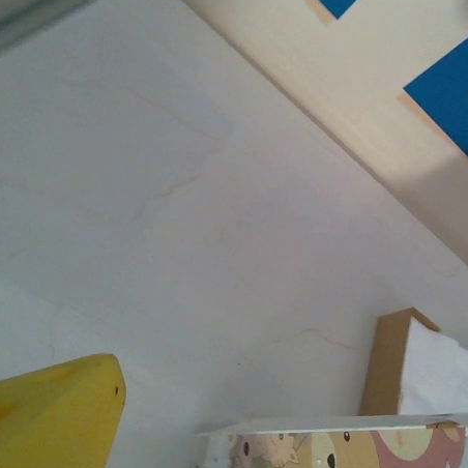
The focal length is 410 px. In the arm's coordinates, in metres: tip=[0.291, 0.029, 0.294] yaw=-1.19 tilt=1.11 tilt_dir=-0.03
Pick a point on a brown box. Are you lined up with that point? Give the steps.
Brown box: pixel (380, 401)
Spot straight below the gripper: (55, 429)
Error right in the image ≈ 0.304 m
Error up in the image ≈ 0.033 m
Image right, in the arm's axes = (cos(yaw), sin(yaw)) = (cos(-1.19), sin(-1.19)) = (0.372, -0.928)
Image up, in the arm's axes = (-sin(yaw), cos(yaw)) = (0.928, 0.372)
Move = error right · image right + error up · image up = 0.304 · (0.372, -0.928) + 0.033 · (0.928, 0.372) = (0.144, -0.270) m
New position = tip + move = (0.291, 0.029) + (0.144, -0.270) = (0.435, -0.241) m
Distance to move = √(0.144² + (-0.270)²) = 0.306 m
Lined up (within 0.02 m)? 0.306 ≥ 0.02, so no
